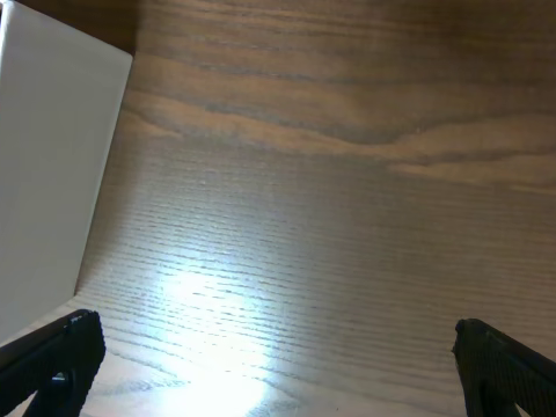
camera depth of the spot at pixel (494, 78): 9.1 inches
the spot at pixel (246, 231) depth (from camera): 10.4 inches
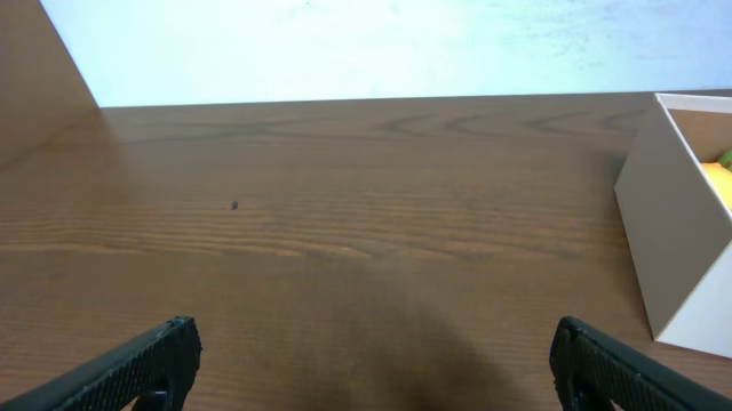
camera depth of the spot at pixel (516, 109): 21.6 inches
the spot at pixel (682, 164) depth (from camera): 9.8 inches
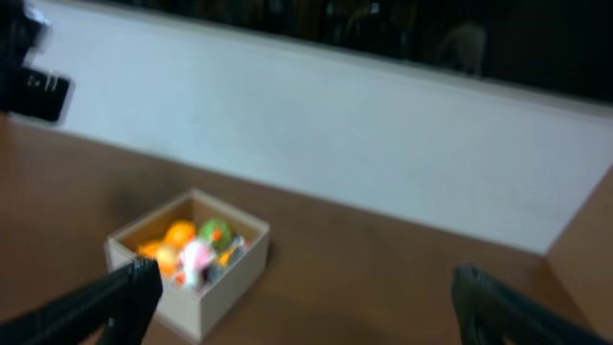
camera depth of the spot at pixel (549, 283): 27.7 inches
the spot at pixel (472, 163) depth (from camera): 29.2 inches
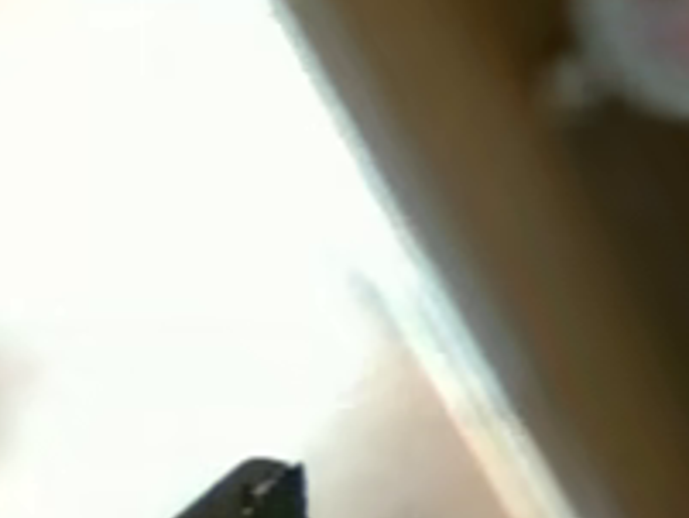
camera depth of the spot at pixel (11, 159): 10.3 inches
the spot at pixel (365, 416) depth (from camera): 10.0 inches
